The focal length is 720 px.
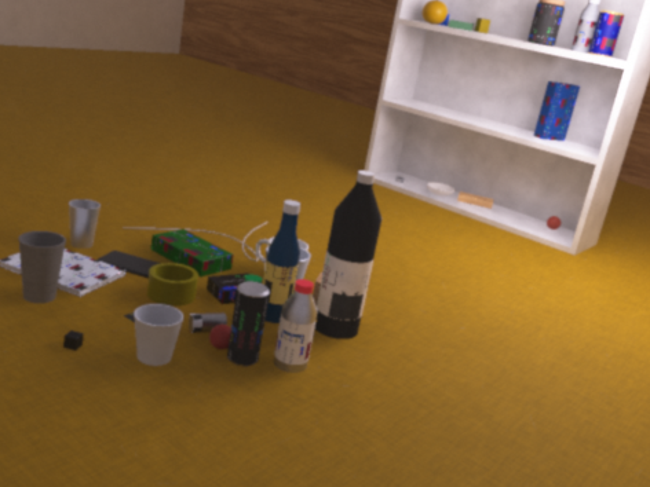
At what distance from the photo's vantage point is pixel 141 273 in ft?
4.74

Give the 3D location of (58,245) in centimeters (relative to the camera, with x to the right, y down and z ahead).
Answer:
(-46.4, 0.4, 123.9)

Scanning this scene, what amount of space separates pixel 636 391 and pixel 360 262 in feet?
1.89

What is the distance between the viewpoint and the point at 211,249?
1.55 m

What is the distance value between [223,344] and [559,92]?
142.4 cm

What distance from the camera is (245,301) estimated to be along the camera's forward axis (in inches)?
45.26

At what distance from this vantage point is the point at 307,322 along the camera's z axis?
3.856 ft

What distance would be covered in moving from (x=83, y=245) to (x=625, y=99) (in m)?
1.47

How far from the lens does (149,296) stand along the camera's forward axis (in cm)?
136.2

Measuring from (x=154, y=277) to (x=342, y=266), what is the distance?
0.35m

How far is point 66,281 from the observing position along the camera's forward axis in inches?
52.89

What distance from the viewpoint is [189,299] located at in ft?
4.49

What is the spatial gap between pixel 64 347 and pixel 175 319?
181 millimetres

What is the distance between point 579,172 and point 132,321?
154.2 cm

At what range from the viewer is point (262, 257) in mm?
1595

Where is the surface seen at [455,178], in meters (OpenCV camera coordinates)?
(0.453, -0.228, 2.519)

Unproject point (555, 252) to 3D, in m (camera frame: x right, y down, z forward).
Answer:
(0.667, 0.026, 2.104)

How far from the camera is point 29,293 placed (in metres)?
1.26
